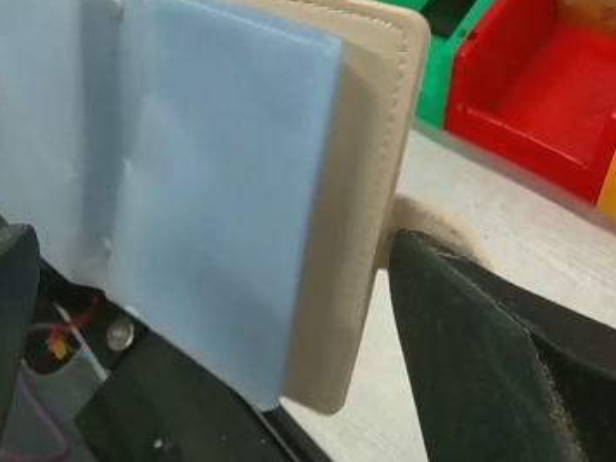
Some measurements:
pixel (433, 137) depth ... 557 mm.
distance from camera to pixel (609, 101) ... 500 mm.
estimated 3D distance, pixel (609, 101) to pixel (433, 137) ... 127 mm.
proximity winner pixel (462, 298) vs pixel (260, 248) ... Pixel (462, 298).
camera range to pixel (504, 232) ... 508 mm.
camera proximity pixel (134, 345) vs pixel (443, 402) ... Pixel (443, 402).
